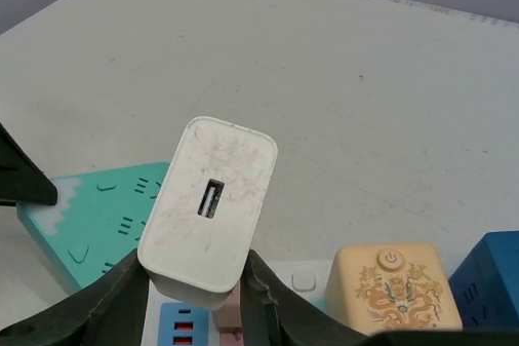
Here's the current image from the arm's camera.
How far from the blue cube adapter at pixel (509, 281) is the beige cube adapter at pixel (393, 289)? 5.9cm.
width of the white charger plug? 3.1cm.
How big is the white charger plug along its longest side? 5.9cm.
